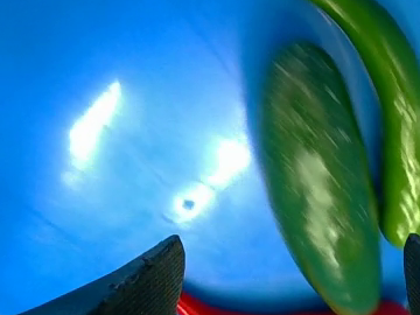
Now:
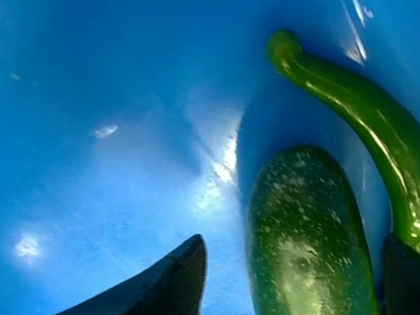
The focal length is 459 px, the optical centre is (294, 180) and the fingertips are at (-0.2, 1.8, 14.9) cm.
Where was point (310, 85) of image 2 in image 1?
out of view
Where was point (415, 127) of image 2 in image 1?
[395, 29]
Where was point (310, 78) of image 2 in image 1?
out of view
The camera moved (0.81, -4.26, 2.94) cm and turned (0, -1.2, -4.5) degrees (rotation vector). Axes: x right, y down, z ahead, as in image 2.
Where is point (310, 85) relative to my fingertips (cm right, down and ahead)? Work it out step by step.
In image 1: out of view, so can't triangulate
Estimated depth ≈ 14.1 cm
Right of the camera = (x - centre x) × depth / focal length = (310 - 294) × 14.1 / 459 = 0.5 cm
Down from the camera = (y - centre y) × depth / focal length = (85 - 180) × 14.1 / 459 = -2.9 cm
From the fingertips = (right, down, depth) - fingertips = (0.5, -2.9, 14.1) - (-0.2, 1.8, 14.9) = (0.7, -4.7, -0.8) cm
Between the fingers? no
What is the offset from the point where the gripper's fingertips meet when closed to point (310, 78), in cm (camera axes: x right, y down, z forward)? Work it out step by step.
In image 1: out of view, so can't triangulate
Estimated depth ≈ 14.0 cm
Right of the camera = (x - centre x) × depth / focal length = (310 - 294) × 14.0 / 459 = 0.5 cm
Down from the camera = (y - centre y) × depth / focal length = (78 - 180) × 14.0 / 459 = -3.1 cm
From the fingertips = (right, down, depth) - fingertips = (0.5, -3.1, 14.0) - (-0.2, 1.8, 14.9) = (0.7, -4.9, -0.9) cm
Between the fingers? no
